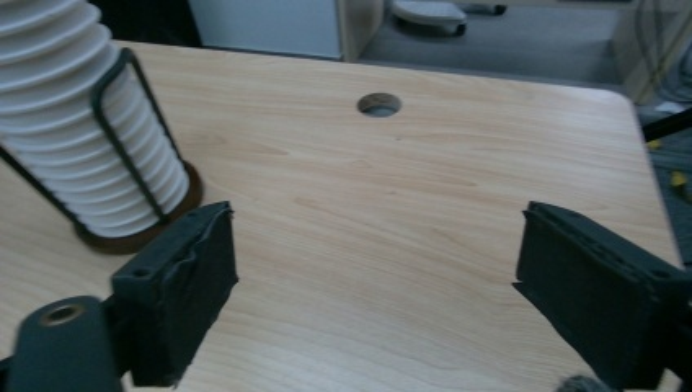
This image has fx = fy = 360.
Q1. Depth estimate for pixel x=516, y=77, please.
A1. About 1519 mm.

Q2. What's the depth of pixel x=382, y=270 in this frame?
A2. 249 mm, roughly.

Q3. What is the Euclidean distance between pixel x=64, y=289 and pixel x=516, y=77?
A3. I'd say 1677 mm.

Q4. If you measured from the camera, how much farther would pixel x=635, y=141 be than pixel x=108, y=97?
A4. Pixel x=635, y=141 is farther by 101 mm.

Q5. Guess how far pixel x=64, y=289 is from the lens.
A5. Around 258 mm.

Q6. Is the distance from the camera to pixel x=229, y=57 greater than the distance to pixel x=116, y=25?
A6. No

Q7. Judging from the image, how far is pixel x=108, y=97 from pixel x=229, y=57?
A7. That's roughly 323 mm.

